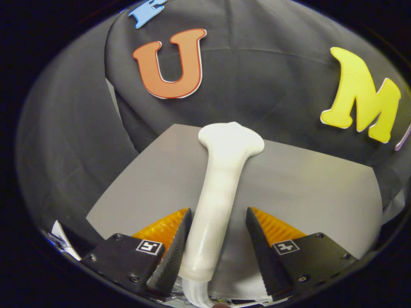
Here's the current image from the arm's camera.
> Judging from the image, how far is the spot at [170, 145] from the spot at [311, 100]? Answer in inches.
About 15.3 inches.
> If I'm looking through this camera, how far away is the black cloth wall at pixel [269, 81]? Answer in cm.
29.4 centimeters or so.
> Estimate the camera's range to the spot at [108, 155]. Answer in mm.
The spot at [108, 155] sits about 505 millimeters away.
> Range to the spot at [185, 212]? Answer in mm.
It's 114 millimeters away.
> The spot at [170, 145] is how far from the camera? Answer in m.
0.217 meters.
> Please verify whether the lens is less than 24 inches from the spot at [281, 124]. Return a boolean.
True
